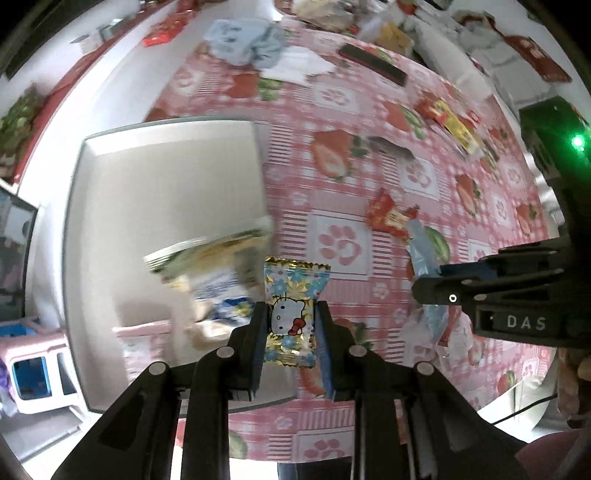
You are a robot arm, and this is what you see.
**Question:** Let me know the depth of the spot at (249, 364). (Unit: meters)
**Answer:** approx. 0.073 m

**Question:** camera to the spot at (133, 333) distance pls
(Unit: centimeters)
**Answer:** approx. 15.1 cm

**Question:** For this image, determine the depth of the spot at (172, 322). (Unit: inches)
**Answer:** approx. 6.8 in

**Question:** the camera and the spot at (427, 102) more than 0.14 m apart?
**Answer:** yes

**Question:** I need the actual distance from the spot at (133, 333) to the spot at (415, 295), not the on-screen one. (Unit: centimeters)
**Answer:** approx. 22.8 cm

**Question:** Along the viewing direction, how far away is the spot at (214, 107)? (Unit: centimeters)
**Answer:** approx. 25.4 cm

